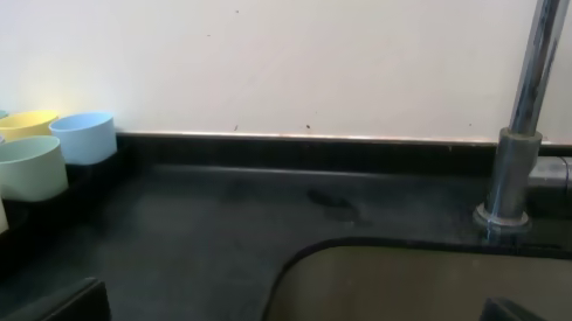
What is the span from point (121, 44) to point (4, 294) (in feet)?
1.104

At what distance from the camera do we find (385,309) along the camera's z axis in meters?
0.321

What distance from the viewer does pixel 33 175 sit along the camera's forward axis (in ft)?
1.307

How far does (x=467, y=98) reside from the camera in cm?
46.6

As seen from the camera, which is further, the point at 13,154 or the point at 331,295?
the point at 13,154

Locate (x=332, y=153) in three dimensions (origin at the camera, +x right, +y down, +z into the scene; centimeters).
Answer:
(6.1, -0.9, 50.1)

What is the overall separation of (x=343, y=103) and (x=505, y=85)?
19.4 centimetres

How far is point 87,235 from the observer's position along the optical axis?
409 millimetres

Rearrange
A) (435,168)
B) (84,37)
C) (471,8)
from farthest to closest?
(84,37) > (435,168) > (471,8)

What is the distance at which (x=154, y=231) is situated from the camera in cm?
40.7

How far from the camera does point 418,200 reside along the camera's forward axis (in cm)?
43.1

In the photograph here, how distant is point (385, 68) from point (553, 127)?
8.76 inches

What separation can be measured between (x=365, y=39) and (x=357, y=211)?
209 mm

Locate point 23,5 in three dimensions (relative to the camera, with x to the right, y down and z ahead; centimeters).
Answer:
(-35.7, -21.2, 53.4)

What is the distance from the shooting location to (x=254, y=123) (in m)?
0.531

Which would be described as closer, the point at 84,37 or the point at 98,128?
the point at 98,128

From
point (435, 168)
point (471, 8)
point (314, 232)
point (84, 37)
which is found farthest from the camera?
point (84, 37)

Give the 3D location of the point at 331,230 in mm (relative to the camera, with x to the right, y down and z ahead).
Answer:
(47, 72, 390)

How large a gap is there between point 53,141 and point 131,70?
0.487ft

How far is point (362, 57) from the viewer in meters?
0.473

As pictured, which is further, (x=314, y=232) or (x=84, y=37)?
(x=84, y=37)

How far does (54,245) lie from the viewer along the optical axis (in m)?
0.395

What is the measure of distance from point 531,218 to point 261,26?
0.375 meters
